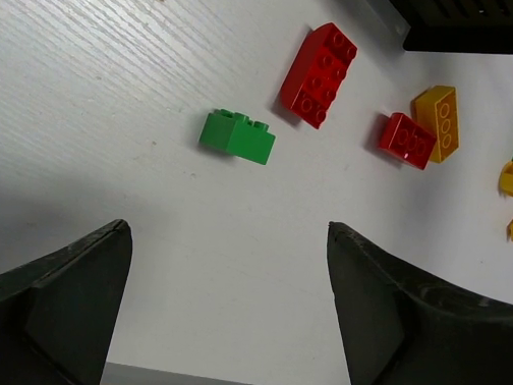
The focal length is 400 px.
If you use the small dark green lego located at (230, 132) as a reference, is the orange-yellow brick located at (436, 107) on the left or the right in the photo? Right
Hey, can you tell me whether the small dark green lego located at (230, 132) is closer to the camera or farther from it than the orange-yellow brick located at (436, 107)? Closer
